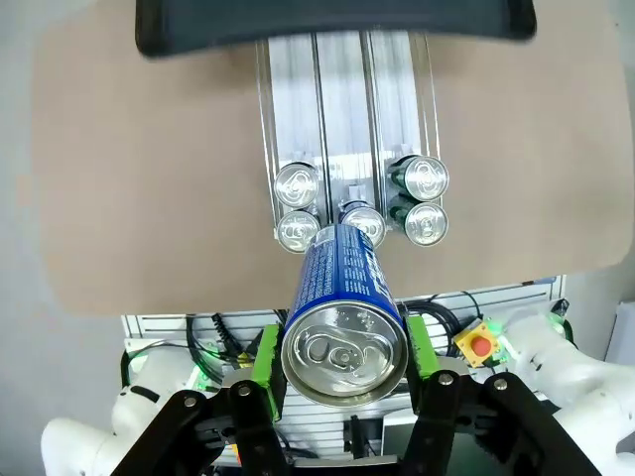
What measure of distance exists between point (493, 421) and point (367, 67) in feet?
1.665

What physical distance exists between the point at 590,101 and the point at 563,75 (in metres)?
0.078

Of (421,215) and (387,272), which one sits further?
(387,272)

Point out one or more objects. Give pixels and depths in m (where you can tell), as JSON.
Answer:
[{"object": "can", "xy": [342, 328], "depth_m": 0.128}, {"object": "wire rack", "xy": [342, 110]}]

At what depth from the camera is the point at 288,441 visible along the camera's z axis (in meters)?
0.790

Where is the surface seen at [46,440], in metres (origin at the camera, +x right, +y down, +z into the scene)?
(-0.435, 0.320, 0.393)

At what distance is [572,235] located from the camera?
537mm

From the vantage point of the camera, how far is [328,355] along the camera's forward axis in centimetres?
12.9

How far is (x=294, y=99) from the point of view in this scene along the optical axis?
1.642 feet

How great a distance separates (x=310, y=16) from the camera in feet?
1.062

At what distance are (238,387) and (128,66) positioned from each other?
0.595m

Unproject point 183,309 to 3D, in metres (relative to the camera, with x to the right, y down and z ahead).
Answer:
(-0.230, 0.117, 0.584)

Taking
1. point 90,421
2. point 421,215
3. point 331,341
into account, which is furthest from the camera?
point 90,421

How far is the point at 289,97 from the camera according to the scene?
50.0cm

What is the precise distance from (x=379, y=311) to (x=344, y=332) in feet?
0.048

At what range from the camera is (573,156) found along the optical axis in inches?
20.00

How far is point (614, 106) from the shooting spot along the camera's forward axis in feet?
1.586

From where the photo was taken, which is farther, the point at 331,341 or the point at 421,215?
the point at 421,215
